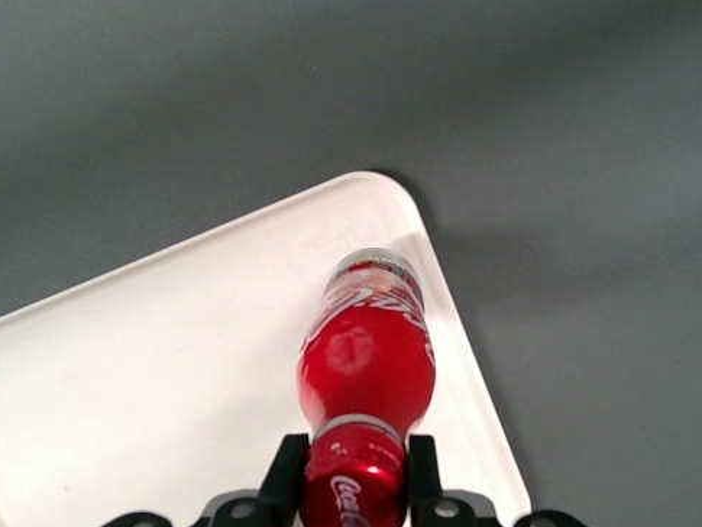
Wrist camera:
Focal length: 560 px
[request] Camera-to-point at (523,401) range (cm)?
[reply] 34.6 cm
[request] How far away does the point at (401,420) sit from the point where this was shot (cm)?
[reply] 16.1 cm
[request] Can you tell how far the point at (652,458) is from the camera (cm)?
[reply] 34.1 cm
[request] Let me know whether the point at (104,254) is farther from the camera than 27 cm.
[reply] Yes
[request] Say how far the point at (248,309) is from the point at (420,45). [cm]
[reply] 19.0 cm
[request] What distance is the point at (248,309) from the camera at (cm)?
[reply] 35.7 cm
